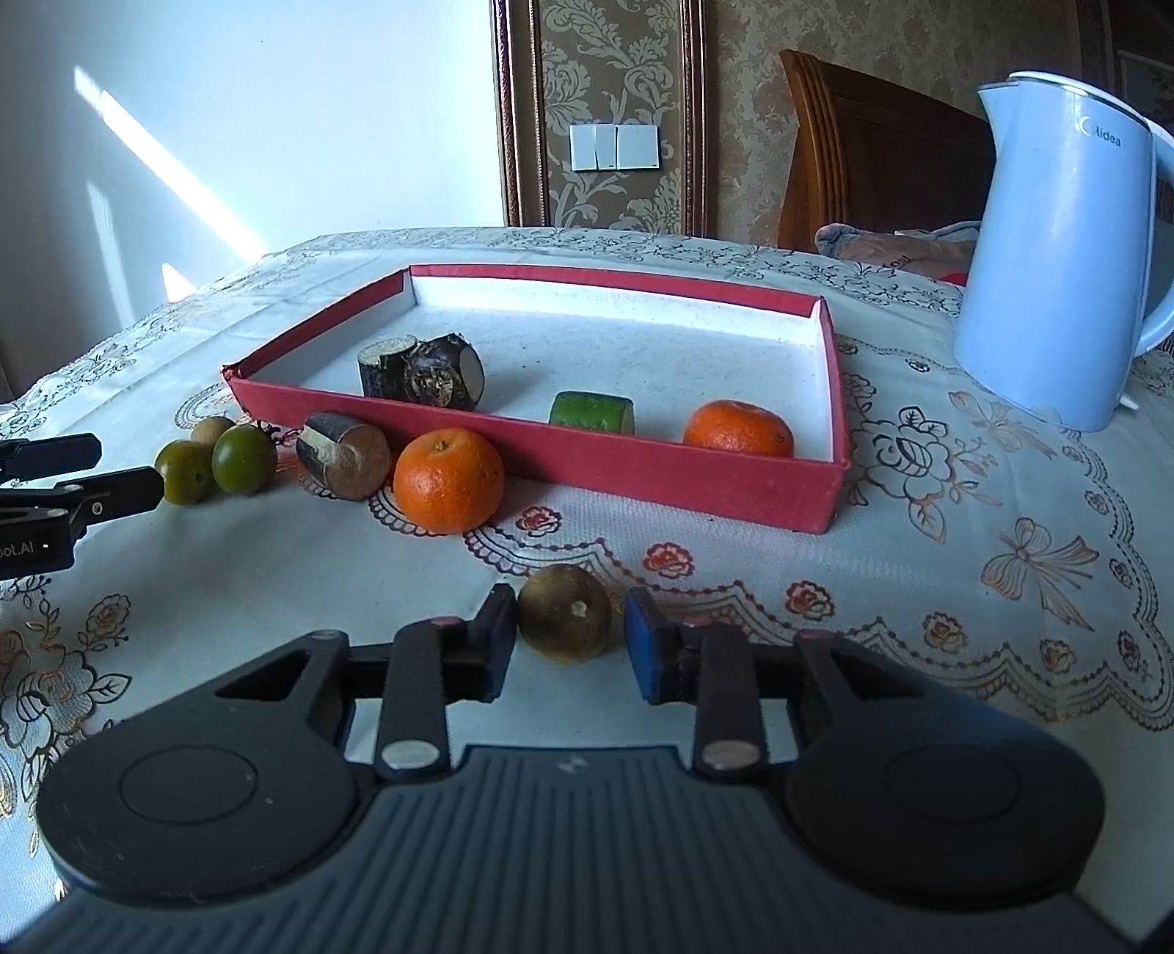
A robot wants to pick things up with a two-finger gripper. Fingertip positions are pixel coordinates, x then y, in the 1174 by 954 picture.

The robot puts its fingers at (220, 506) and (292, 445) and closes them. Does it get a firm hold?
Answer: Yes

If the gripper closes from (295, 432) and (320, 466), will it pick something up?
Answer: No

